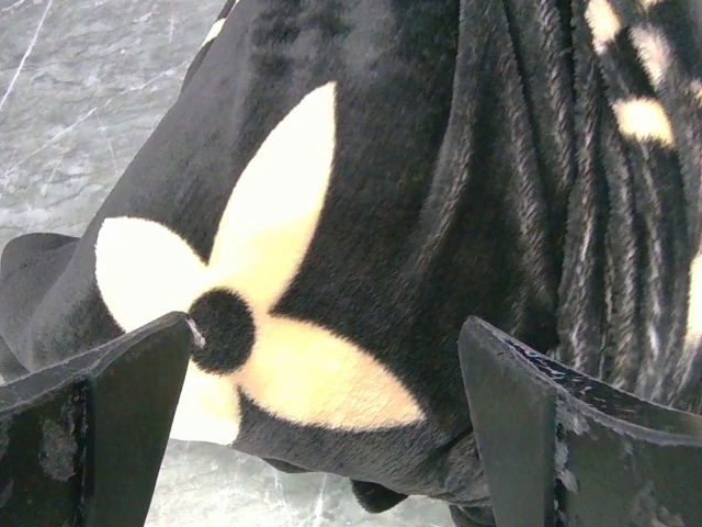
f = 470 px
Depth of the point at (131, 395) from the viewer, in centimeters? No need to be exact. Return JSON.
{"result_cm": 11}
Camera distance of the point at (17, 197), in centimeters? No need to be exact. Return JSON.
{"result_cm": 39}
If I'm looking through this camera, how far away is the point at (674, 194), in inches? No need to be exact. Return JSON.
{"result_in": 7}
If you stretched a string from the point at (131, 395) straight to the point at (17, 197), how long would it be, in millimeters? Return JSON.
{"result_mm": 374}
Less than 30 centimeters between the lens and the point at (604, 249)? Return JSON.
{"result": true}
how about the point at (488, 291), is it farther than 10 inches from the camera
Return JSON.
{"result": false}
